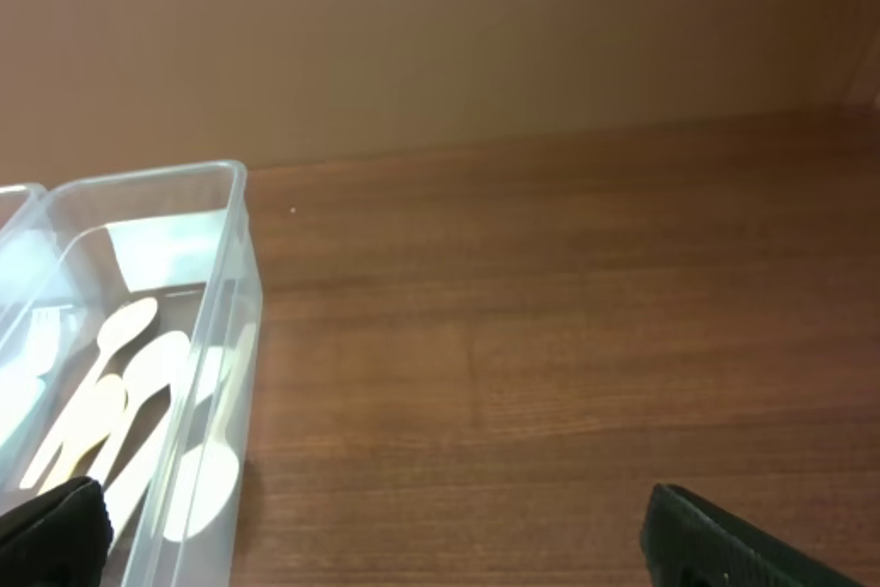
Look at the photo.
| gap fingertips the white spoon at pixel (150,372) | 28 centimetres |
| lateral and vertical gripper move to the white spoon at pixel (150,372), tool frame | 14 centimetres left, 11 centimetres down |
